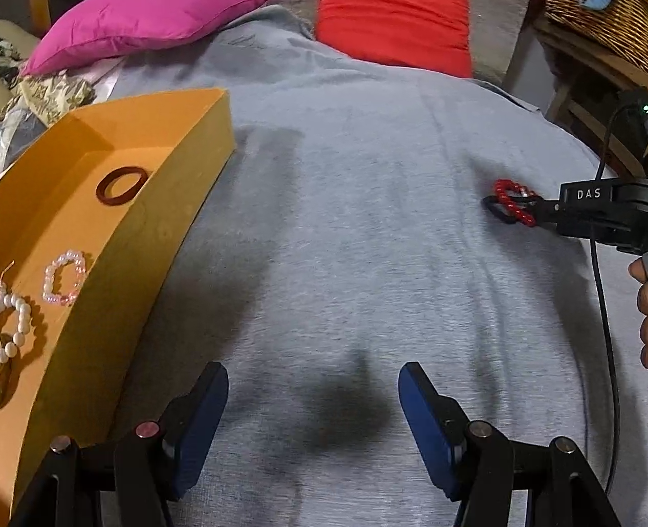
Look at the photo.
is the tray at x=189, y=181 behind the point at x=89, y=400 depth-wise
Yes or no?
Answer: Yes.
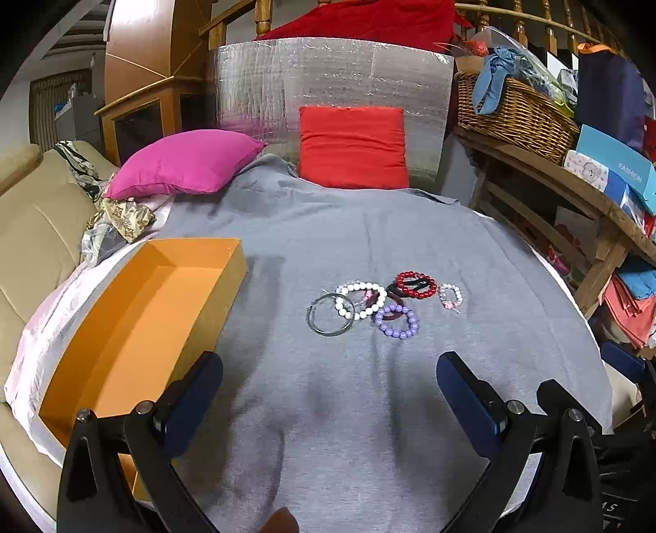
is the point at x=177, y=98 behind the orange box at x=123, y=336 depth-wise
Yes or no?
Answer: Yes.
